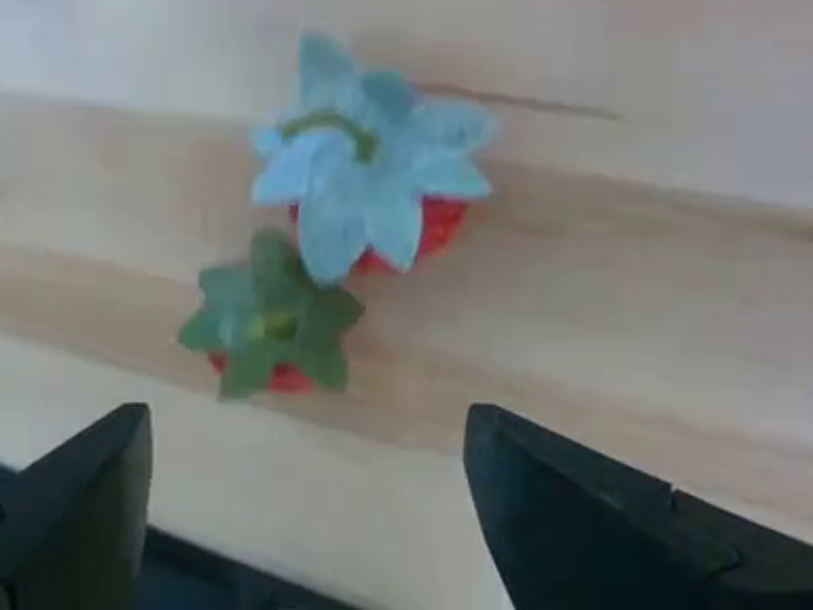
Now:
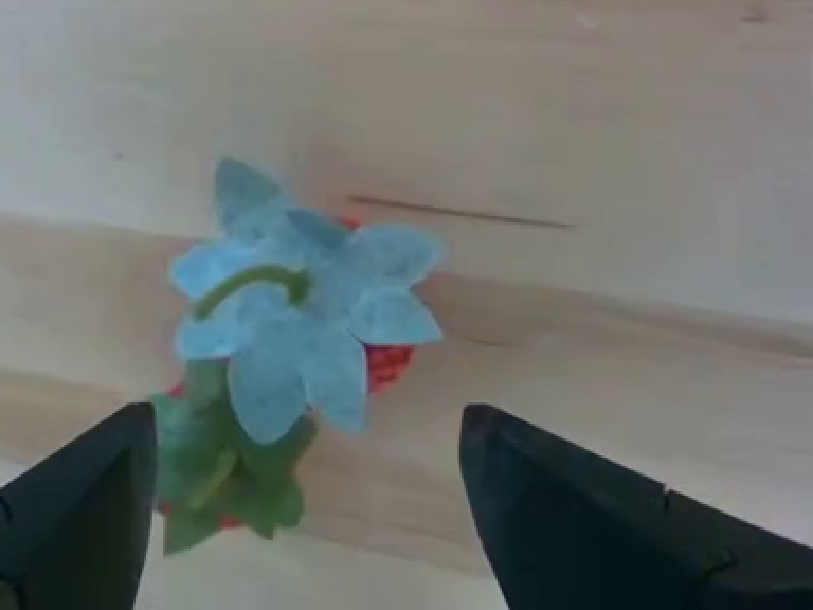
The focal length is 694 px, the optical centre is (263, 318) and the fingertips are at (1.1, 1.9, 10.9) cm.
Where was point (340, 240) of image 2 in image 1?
[407, 107]
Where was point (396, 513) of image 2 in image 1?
[429, 403]
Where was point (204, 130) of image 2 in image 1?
[293, 15]
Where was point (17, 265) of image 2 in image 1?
[109, 158]
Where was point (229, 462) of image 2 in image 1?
[285, 317]
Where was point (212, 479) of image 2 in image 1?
[273, 317]
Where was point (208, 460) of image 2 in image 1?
[267, 308]
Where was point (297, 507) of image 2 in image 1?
[343, 375]
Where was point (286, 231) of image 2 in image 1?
[358, 99]
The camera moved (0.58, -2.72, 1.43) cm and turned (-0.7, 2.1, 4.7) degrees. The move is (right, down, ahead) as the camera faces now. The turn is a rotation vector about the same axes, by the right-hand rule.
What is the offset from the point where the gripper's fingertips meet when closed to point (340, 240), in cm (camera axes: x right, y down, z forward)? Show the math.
Same point in image 1: (407, 107)
Lens distortion: small
Without the rotation = (407, 107) rotated by (0.7, -2.1, -4.7) degrees = (363, 89)
Parallax in y = 89 - 240 = -151 px
Pixels from centre = 89 - 318 = -229 px
Depth = (focal length * move down - pixels from centre * move ahead) / parallax = (694 * (-2.72) - (-229) * 1.43) / (-151) = (-1887.68 - (-327.47)) / (-151) = -1560.21 / (-151) = 10.3 cm
Right of the camera = (x - centre x) * depth / focal length = (340 - 263) * 10.3 / 694 = 1.1 cm
Down from the camera = (y - centre y) * depth / focal length = (240 - 318) * 10.3 / 694 = -1.2 cm
From the fingertips = (right, down, depth) - fingertips = (1.1, -1.2, 10.3) - (1.1, 1.9, 10.9) = (0.0, -3.1, -0.6) cm
Is that point where the fingertips would close? no
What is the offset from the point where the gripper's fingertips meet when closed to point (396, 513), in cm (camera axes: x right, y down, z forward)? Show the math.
Same point in image 1: (429, 403)
Lens distortion: small
Without the rotation = (429, 403) rotated by (0.7, -2.1, -4.7) degrees = (408, 381)
Parallax in y = 381 - 513 = -132 px
Pixels from centre = 381 - 318 = 63 px
Depth = (focal length * move down - pixels from centre * move ahead) / parallax = (694 * (-2.72) - 63 * 1.43) / (-132) = (-1887.68 - 90.09) / (-132) = -1977.77 / (-132) = 15.0 cm
Right of the camera = (x - centre x) * depth / focal length = (396 - 263) * 15.0 / 694 = 2.9 cm
Down from the camera = (y - centre y) * depth / focal length = (513 - 318) * 15.0 / 694 = 4.2 cm
From the fingertips = (right, down, depth) - fingertips = (2.9, 4.2, 15.0) - (1.1, 1.9, 10.9) = (1.8, 2.3, 4.1) cm
Is that point where the fingertips would close? no
